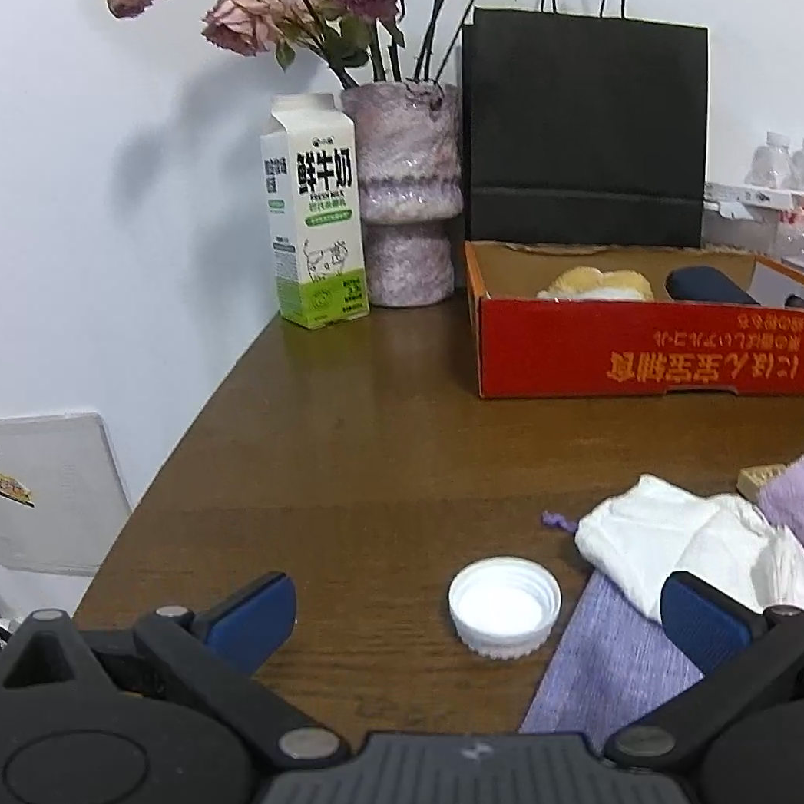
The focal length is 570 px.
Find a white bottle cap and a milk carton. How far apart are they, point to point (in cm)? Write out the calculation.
White bottle cap: at (504, 606), depth ≈ 20.1 cm
Milk carton: at (317, 211), depth ≈ 49.8 cm
Gap in the image plane ≈ 31.7 cm
Depth gap = 49.8 - 20.1 = 29.7 cm
Total distance = √(gap in the image plane² + depth gap²) = √(31.7² + 29.7²) = 43.4 cm
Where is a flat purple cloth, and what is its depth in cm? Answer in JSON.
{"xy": [608, 673], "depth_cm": 18.4}
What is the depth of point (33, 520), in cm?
81.8
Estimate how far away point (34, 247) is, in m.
0.614
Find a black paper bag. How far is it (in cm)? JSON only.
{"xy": [585, 130], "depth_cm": 52.4}
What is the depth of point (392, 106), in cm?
48.7
